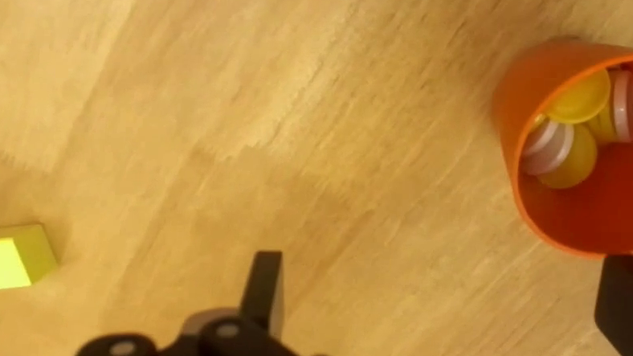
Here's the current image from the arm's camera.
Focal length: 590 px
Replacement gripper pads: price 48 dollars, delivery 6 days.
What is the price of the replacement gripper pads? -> The replacement gripper pads cost 48 dollars.
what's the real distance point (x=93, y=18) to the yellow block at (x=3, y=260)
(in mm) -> 132 mm
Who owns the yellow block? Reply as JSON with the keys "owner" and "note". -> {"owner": null, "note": "The photo doesn't show who owns the yellow block."}
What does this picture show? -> It shows a wooden surface with an orange cup holding yellow and whitish discs on the right, a yellow block at the left edge, and black gripper parts at the bottom.
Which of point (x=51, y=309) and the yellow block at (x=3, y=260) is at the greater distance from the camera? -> point (x=51, y=309)
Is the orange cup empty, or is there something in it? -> The orange cup has something in it.
